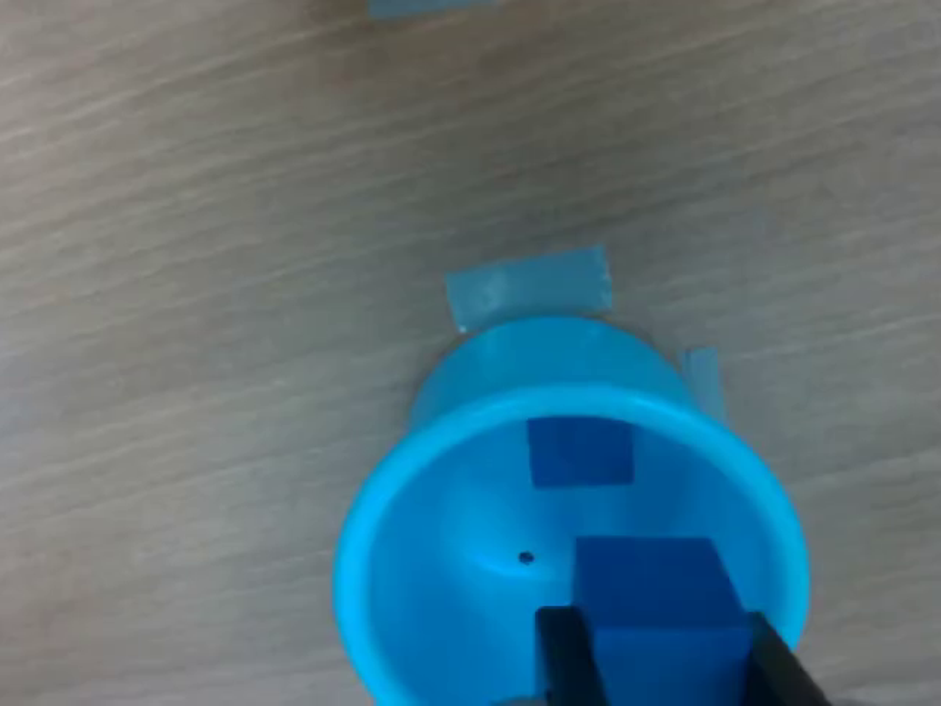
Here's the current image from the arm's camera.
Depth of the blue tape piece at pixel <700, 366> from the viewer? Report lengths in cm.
25.0cm, roughly.
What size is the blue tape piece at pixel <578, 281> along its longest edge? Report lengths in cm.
Best guess, 4.4cm.
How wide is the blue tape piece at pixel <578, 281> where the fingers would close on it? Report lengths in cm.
It measures about 1.6cm.
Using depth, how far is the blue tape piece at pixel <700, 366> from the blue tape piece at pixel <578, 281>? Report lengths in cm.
~4.2cm
